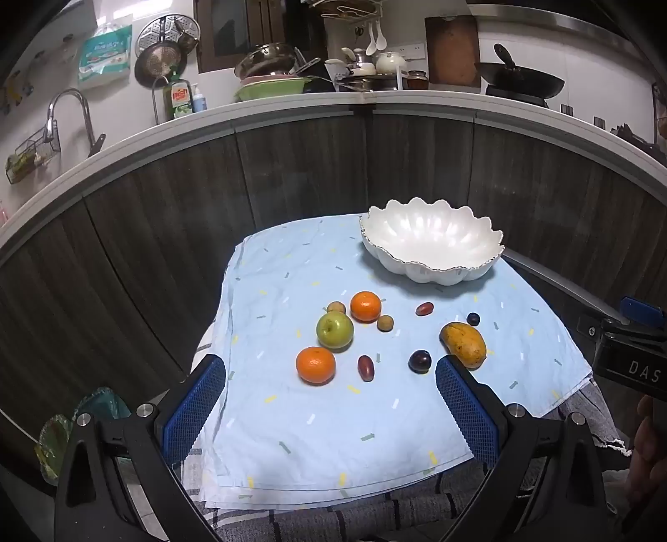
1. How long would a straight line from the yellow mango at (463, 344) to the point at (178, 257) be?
63.3 cm
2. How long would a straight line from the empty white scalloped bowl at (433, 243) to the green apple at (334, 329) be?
33.3 cm
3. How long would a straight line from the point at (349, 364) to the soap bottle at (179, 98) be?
104.6 cm
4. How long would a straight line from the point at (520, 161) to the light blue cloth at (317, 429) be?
66.4 cm
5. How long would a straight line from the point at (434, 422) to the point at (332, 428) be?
11.3 cm
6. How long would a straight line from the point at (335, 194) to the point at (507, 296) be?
61.6 cm
